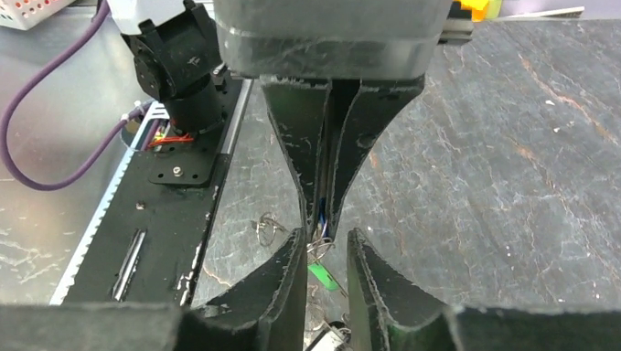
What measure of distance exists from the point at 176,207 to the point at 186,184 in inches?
1.06

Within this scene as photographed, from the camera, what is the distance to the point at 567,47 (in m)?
0.54

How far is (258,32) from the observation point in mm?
71

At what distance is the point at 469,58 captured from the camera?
542 mm

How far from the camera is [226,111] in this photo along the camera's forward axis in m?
0.50

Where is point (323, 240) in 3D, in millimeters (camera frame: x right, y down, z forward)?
(7, 35, 209)

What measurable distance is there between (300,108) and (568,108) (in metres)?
0.46

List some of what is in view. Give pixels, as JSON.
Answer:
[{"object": "small wire ring", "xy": [267, 228]}]

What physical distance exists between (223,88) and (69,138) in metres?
0.20

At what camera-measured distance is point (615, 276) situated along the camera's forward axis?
331mm

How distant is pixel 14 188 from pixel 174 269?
238 mm

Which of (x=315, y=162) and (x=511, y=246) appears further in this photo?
(x=511, y=246)

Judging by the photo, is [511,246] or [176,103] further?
[176,103]

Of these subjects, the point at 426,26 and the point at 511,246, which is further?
the point at 511,246

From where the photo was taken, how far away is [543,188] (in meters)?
0.40

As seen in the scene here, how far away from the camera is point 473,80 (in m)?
0.51

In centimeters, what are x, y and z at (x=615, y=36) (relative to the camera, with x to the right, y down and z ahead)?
(43.2, -19.8, 54.2)

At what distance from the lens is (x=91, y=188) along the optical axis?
457 millimetres
